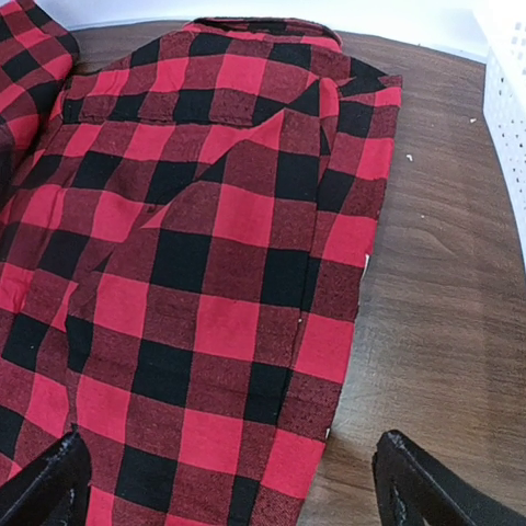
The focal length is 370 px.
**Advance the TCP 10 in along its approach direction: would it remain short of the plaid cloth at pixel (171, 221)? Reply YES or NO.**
NO.

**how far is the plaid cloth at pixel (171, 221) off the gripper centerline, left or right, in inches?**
left by 1.6

